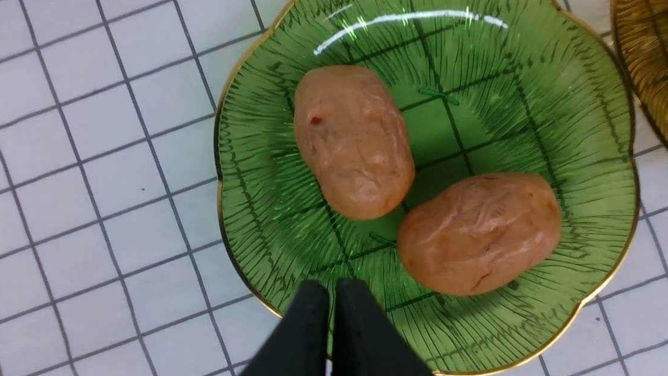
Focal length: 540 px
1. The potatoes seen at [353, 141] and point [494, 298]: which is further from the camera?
Point [494, 298] is the farther one.
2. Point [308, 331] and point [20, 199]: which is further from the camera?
Point [20, 199] is the farther one.
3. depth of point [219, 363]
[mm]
Depth: 356 mm.
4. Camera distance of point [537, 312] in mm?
The camera is 338 mm from point [537, 312].
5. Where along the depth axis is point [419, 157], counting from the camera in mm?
Depth: 354 mm.
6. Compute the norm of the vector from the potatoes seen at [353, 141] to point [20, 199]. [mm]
230 mm
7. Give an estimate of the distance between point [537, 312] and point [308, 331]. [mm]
I get 284 mm.
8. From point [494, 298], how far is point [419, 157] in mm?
Around 102 mm, point to point.
